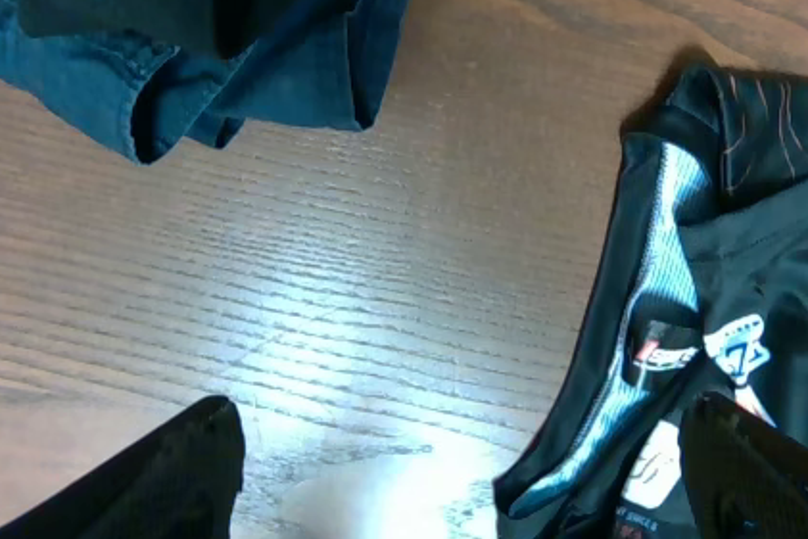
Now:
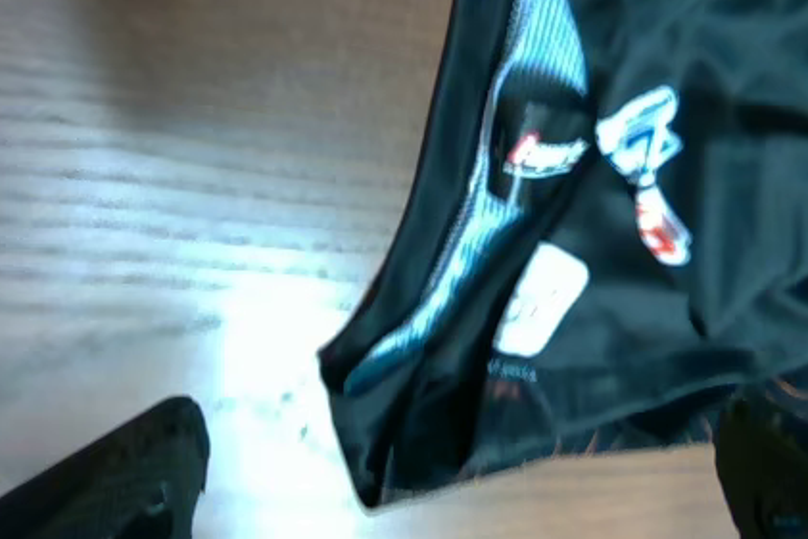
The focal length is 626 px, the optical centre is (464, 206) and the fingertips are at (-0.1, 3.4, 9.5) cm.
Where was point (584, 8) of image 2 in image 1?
[692, 258]
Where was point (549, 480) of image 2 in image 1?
out of view
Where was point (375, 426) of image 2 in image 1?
out of view
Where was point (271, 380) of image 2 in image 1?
[459, 497]
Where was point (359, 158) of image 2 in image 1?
[536, 346]
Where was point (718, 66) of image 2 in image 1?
[802, 297]
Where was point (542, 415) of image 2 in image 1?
out of view
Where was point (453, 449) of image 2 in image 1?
out of view
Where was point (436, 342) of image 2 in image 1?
[579, 486]
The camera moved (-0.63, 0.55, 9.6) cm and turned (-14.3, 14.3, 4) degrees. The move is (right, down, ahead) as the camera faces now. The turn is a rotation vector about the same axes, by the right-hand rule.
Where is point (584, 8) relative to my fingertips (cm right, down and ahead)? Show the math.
In image 1: (692, 258)
Lens distortion: small
With the camera's turn undone = (692, 258) rotated by (14.3, -14.3, -4) degrees = (525, 91)
Disparity in y = 91 − 8 = 83 px
Pixels from centre = 91 − 206 = -115 px
Depth = (focal length × move down − pixels from centre × move ahead) / disparity = (626 × 0.55 − (-115) × 9.6) / 83 = (344.3 − (-1104)) / 83 = 1448.3 / 83 = 17.4 cm
Right of the camera = (x − centre x) × depth / focal length = (584 − 464) × 17.4 / 626 = 3.3 cm
Down from the camera = (y − centre y) × depth / focal length = (8 − 206) × 17.4 / 626 = -5.5 cm
From the fingertips = (right, down, depth) − fingertips = (3.3, -5.5, 17.4) − (-0.1, 3.4, 9.5) = (3.4, -8.9, 7.9) cm
If I closed now, would that point be between the fingertips? no
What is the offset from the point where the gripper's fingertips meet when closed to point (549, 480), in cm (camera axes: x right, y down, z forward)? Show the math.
In image 1: out of view, so can't triangulate
Depth ≈ 25.9 cm
Right of the camera = (x − centre x) × depth / focal length = (549 − 464) × 25.9 / 626 = 3.5 cm
Down from the camera = (y − centre y) × depth / focal length = (480 − 206) × 25.9 / 626 = 11.3 cm
From the fingertips = (right, down, depth) − fingertips = (3.5, 11.3, 25.9) − (-0.1, 3.4, 9.5) = (3.6, 7.9, 16.4) cm
If I closed now, would that point be between the fingertips? no
